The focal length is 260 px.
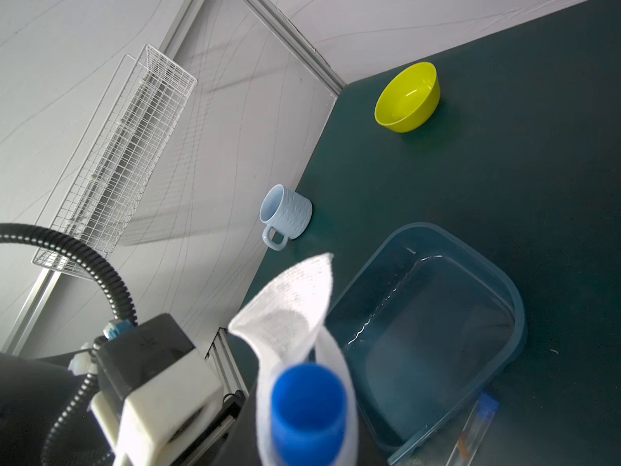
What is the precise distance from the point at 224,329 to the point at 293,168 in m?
0.452

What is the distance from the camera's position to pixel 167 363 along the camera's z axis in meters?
0.103

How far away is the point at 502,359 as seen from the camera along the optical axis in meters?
0.219

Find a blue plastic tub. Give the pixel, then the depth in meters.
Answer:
(432, 334), 0.322 meters

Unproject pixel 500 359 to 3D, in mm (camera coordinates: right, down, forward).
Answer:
(151, 94, 219)

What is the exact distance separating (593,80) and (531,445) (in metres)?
0.362

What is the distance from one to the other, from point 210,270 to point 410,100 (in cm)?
57.6

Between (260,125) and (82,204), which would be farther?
(260,125)

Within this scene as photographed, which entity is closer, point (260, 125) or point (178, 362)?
point (178, 362)

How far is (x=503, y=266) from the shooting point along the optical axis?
30.1cm

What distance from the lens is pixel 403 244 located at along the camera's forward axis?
0.349m

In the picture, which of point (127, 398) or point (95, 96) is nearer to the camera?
point (127, 398)

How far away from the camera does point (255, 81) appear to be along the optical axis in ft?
2.079

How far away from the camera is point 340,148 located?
63.3 centimetres

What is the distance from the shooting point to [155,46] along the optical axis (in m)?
0.509

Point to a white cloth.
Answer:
(290,315)

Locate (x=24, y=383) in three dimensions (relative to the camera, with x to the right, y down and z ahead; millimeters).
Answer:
(-148, 72, 127)

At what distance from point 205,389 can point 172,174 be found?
58.3 centimetres

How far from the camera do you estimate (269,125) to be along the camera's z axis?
67.1 centimetres
